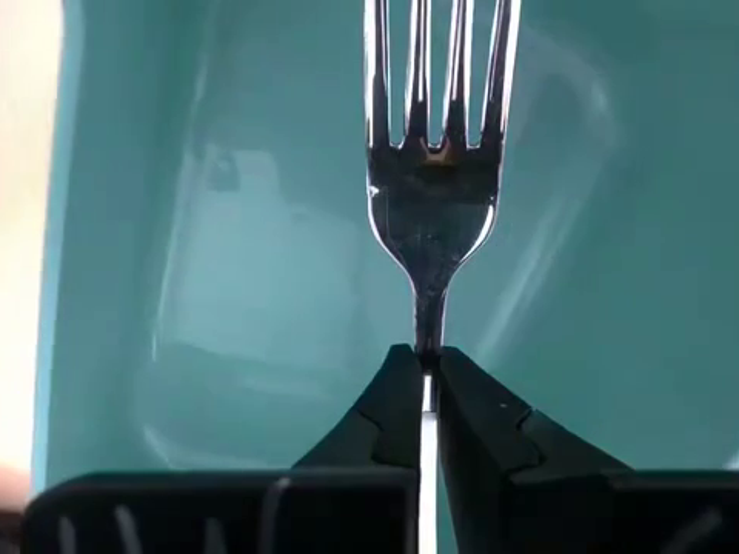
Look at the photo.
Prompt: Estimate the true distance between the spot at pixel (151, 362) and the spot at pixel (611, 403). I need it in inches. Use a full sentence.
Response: The real-world distance between the spot at pixel (151, 362) and the spot at pixel (611, 403) is approximately 5.5 in.

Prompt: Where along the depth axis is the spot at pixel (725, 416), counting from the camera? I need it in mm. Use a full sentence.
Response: The spot at pixel (725, 416) has a depth from the camera of 102 mm.

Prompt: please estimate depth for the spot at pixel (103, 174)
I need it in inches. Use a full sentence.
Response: The spot at pixel (103, 174) has a depth from the camera of 4.1 in.

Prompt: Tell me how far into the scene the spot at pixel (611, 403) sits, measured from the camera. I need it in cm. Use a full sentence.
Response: In this image, the depth of the spot at pixel (611, 403) is roughly 12.9 cm.

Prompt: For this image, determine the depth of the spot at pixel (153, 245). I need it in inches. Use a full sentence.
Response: The camera sees the spot at pixel (153, 245) at a depth of 5.6 in.

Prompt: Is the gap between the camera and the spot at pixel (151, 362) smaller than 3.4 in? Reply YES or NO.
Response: NO

